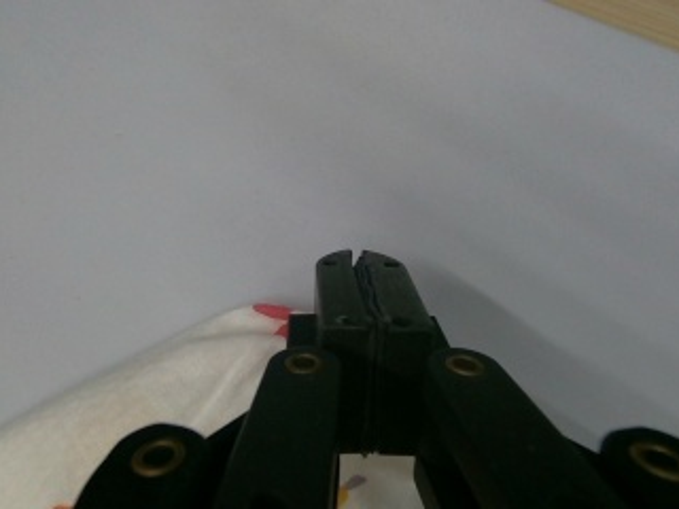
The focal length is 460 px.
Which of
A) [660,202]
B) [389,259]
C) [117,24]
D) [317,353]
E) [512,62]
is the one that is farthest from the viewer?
[117,24]

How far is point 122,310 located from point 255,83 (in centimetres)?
9.1

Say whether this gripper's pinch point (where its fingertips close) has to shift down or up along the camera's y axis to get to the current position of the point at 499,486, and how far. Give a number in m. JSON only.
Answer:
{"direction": "down", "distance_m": 0.016}

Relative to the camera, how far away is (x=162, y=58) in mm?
173

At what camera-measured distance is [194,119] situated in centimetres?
16.0

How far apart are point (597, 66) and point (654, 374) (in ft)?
0.312

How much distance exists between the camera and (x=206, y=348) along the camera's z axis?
4.78 inches

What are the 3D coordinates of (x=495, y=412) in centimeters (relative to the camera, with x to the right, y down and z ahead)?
(2.1, 2.1, 6.3)

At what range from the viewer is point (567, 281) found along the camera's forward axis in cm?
12.6

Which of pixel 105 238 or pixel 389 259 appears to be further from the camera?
pixel 105 238

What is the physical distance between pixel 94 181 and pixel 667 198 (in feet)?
0.580

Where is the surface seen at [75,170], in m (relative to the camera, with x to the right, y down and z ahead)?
(-0.094, -0.030, 0.158)

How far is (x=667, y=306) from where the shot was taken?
121mm

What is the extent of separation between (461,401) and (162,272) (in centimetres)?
10.4

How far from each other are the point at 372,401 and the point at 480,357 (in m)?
0.020

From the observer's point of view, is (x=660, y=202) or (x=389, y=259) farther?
(x=660, y=202)

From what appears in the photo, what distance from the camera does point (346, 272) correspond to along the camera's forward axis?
0.098 metres

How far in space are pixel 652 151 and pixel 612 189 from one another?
1.8 cm

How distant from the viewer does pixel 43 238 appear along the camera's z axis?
148 millimetres

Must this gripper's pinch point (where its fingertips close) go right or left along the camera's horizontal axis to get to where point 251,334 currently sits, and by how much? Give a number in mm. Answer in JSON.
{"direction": "left", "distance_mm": 25}

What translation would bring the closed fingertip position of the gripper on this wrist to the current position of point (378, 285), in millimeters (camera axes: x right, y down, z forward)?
(6, -3, -21)

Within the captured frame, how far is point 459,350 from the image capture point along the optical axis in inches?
3.04

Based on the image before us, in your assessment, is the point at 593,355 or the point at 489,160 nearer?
the point at 593,355

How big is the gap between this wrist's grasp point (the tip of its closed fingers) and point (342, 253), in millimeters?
14

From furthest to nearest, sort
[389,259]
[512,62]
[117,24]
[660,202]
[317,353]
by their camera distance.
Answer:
[117,24] → [512,62] → [660,202] → [389,259] → [317,353]

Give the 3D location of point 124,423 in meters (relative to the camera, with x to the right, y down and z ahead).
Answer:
(-0.057, 0.045, 0.117)

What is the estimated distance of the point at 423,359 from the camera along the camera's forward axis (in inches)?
3.09
